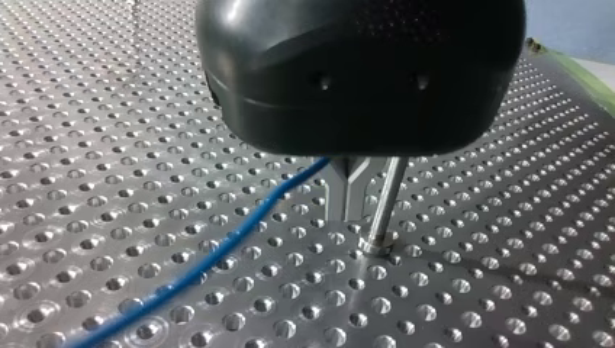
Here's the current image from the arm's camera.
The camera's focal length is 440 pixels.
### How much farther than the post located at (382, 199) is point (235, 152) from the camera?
73 mm

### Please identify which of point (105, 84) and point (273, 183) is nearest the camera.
point (273, 183)

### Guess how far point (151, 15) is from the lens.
497 mm

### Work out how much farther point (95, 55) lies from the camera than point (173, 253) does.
179 mm

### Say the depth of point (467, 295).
205 mm

